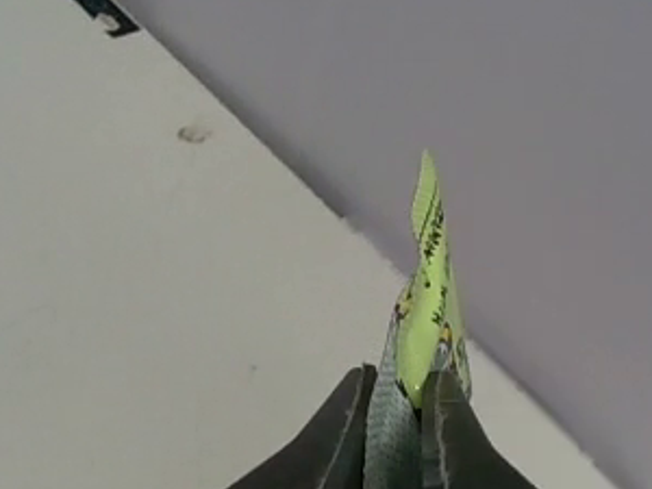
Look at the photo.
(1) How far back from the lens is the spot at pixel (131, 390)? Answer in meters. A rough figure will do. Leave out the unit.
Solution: 0.66
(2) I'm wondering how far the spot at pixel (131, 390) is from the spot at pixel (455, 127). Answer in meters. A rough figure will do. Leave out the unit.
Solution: 0.32
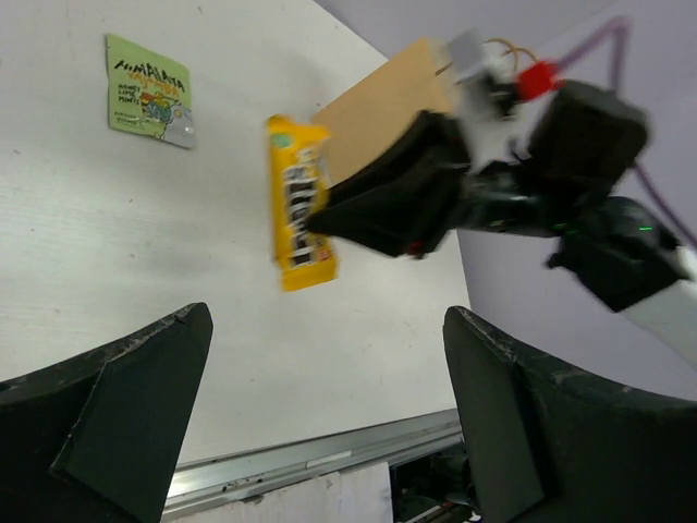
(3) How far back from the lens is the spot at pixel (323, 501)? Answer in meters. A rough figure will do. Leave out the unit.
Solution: 0.48
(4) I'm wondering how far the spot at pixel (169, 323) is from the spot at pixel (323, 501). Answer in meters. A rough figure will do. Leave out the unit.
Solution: 0.44
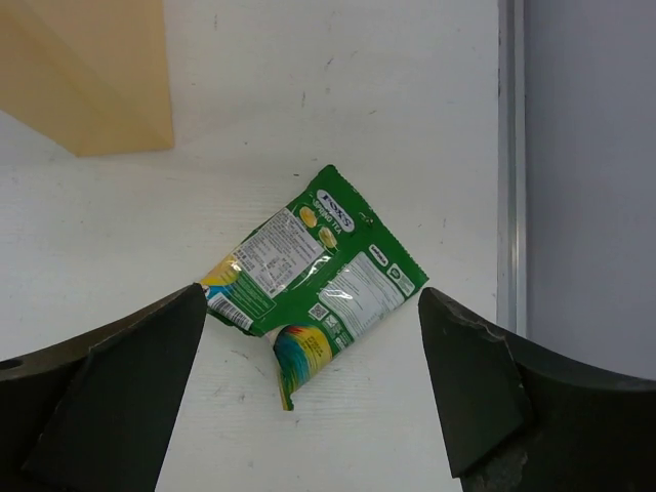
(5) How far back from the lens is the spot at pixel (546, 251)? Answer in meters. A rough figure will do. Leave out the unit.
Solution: 0.38
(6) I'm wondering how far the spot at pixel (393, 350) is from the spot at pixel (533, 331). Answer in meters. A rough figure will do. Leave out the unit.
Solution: 0.15
